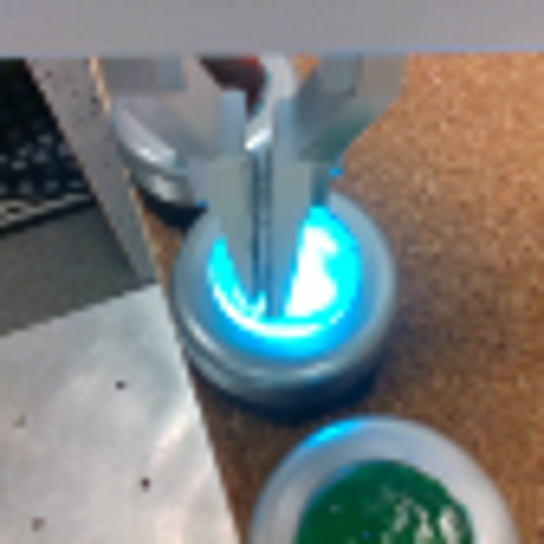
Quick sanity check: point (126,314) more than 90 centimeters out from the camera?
No
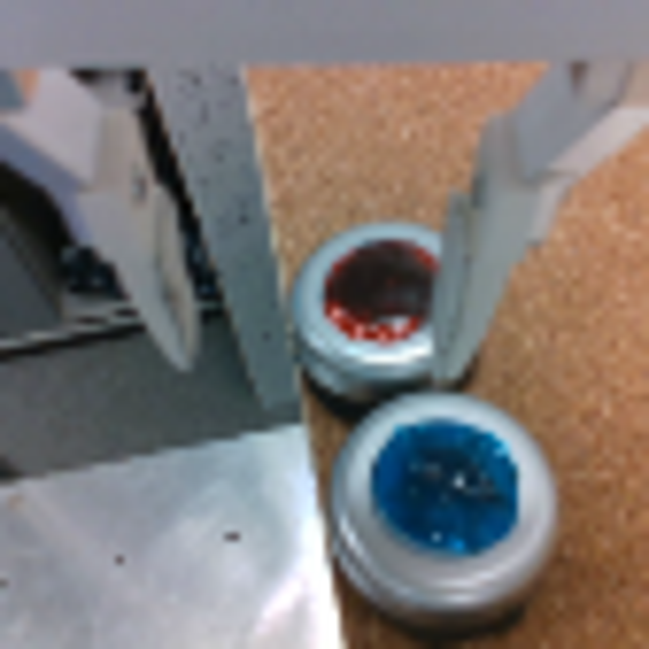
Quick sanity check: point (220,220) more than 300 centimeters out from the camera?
No
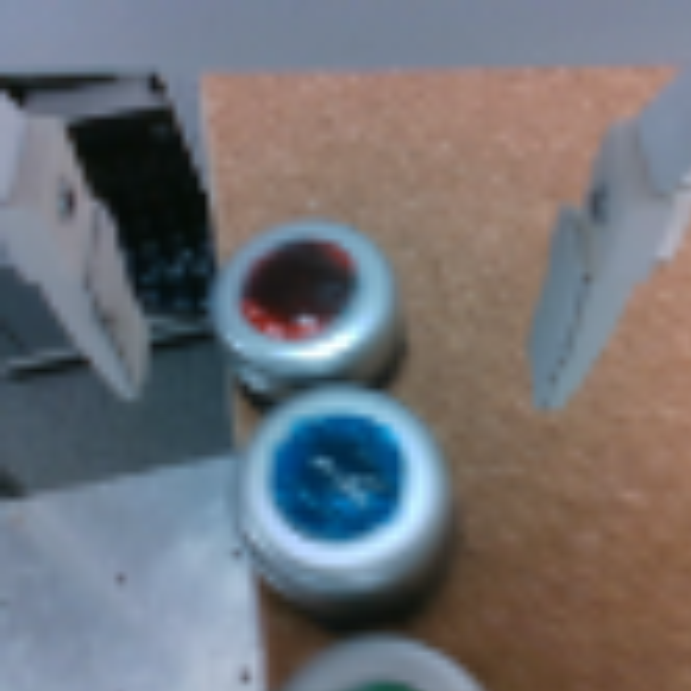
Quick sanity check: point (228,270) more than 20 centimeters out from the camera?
Yes
